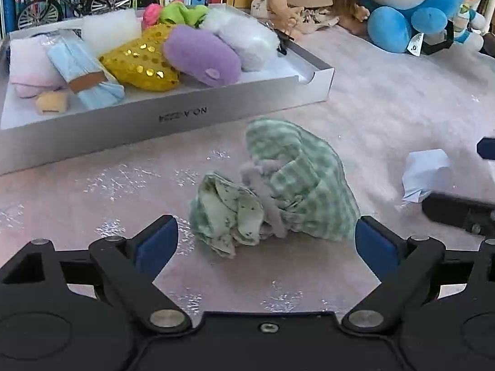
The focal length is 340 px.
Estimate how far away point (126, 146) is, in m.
0.23
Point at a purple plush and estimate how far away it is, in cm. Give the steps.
Pixel: (193, 52)
Edges: (167, 38), (240, 74)
Apparent size = √((240 - 167)² + (74 - 38)²) = 81 px
Real size ≈ 7.2 cm
Depth = focal length · real size / apparent size = 340 · 7.2 / 81 = 30.2 cm
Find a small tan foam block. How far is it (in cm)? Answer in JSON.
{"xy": [47, 101], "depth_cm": 24.1}
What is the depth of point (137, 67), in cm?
26.8
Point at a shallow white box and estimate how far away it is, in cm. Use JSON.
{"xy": [15, 138], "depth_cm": 17.3}
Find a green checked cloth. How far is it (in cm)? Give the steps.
Pixel: (294, 174)
Edges: (199, 194), (343, 173)
Apparent size = √((343 - 199)² + (194 - 173)²) = 146 px
Real size ≈ 7.6 cm
Depth = focal length · real size / apparent size = 340 · 7.6 / 146 = 17.7 cm
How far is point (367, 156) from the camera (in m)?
0.27
